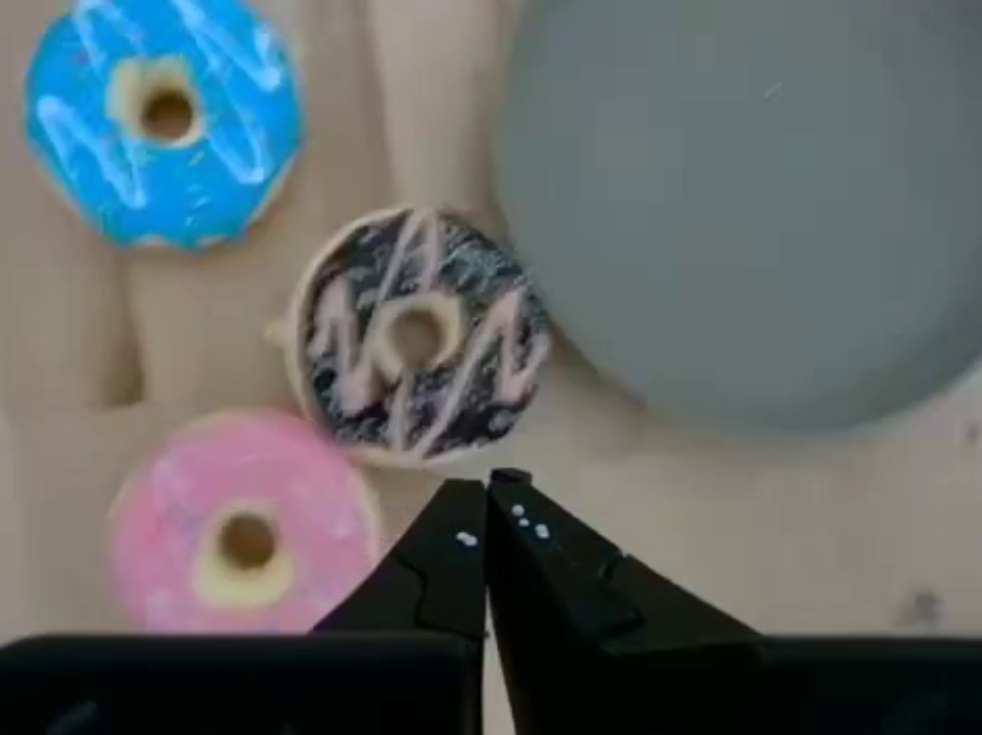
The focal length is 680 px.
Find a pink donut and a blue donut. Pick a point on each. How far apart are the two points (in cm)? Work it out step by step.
Pink donut: at (243, 512), depth ≈ 20.2 cm
Blue donut: at (166, 188), depth ≈ 19.8 cm
Gap in the image plane ≈ 9.8 cm
Depth gap = 20.2 - 19.8 = 0.4 cm
Total distance = sqrt(gap in the image plane^2 + depth gap^2) = sqrt(9.8^2 + 0.4^2) = 9.8 cm
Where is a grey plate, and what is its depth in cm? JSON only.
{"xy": [782, 159], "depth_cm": 23.4}
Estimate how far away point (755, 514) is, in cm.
23.9
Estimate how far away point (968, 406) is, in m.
0.25
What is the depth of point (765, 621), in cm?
24.1
